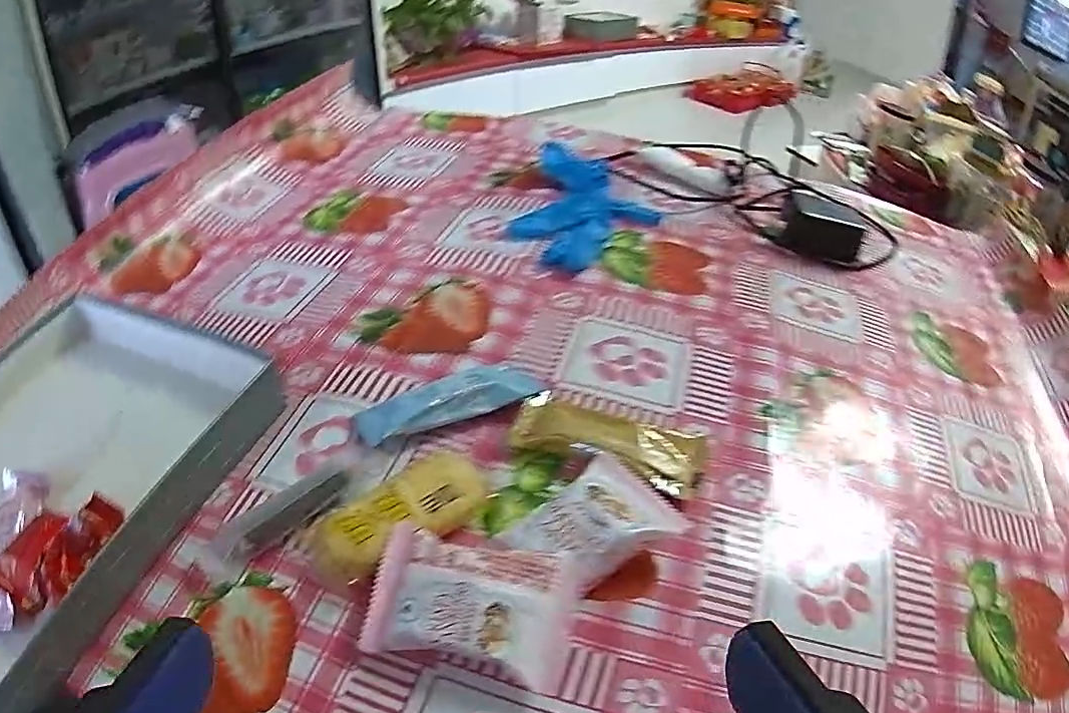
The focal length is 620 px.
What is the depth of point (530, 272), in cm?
41.6
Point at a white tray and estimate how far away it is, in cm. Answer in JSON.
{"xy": [139, 408], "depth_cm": 33.2}
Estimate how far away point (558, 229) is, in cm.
44.2
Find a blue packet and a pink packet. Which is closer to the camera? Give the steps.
Blue packet: at (479, 390), depth ~ 31.5 cm
Pink packet: at (485, 603), depth ~ 22.6 cm
Compare the depths: 22.6 < 31.5
Closer: pink packet
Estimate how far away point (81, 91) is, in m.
1.124
